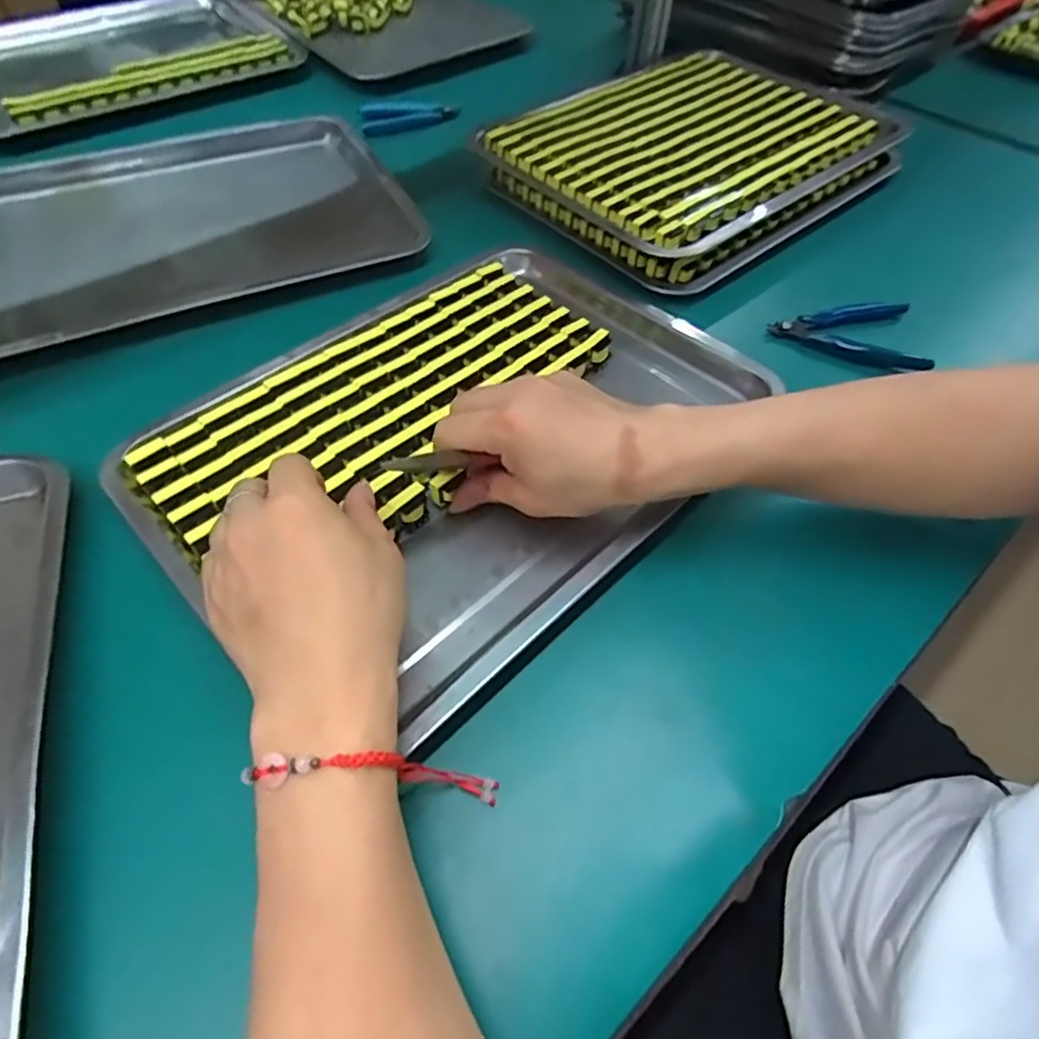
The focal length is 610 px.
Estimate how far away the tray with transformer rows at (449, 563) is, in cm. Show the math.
Opposite edges: (198, 615), (577, 271)
Physical size ≈ 35.3 cm
Apparent size = √((577 - 198)² + (615 - 271)²) = 512 px
Distance = focal length · physical size / apparent size = 610 · 35.3 / 512 = 42.1 cm
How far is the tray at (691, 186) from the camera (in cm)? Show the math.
Opposite edges: (476, 150), (906, 130)
Physical size ≈ 44.4 cm
Apparent size = √((906 - 476)² + (150 - 130)²) = 430 px
Distance = focal length · physical size / apparent size = 610 · 44.4 / 430 = 63.0 cm
